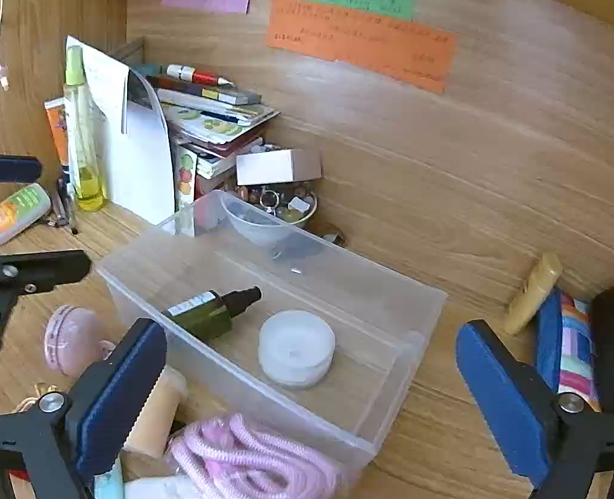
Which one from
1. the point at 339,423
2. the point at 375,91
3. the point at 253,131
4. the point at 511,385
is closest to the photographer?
the point at 511,385

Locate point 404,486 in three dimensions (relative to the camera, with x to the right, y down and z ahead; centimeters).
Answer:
(7.7, 19.0, 24.7)

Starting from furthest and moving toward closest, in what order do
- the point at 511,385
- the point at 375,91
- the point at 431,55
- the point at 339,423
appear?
1. the point at 375,91
2. the point at 431,55
3. the point at 339,423
4. the point at 511,385

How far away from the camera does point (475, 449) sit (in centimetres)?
27.3

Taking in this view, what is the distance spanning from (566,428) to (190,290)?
1.185ft

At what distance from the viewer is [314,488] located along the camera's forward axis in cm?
19.0

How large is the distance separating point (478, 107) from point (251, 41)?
0.268 metres

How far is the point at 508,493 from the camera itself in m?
0.237

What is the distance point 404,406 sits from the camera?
0.305 metres

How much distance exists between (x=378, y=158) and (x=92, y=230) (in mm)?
362

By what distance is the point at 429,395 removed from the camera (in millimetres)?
316

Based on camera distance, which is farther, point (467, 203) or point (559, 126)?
point (467, 203)

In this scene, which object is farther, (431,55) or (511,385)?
(431,55)

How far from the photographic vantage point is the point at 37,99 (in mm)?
377

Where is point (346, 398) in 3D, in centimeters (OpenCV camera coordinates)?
(3.4, 13.0, 30.7)

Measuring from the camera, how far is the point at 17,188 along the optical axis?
0.402 metres

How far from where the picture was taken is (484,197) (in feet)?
1.199

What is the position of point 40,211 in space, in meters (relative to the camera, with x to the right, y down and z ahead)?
(-0.354, -0.043, 0.400)

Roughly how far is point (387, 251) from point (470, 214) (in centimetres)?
11.5

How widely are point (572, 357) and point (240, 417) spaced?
29.6 centimetres

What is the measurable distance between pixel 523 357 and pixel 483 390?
34.0 centimetres

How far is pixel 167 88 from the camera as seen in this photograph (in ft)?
1.350

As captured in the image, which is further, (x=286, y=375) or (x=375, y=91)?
(x=375, y=91)
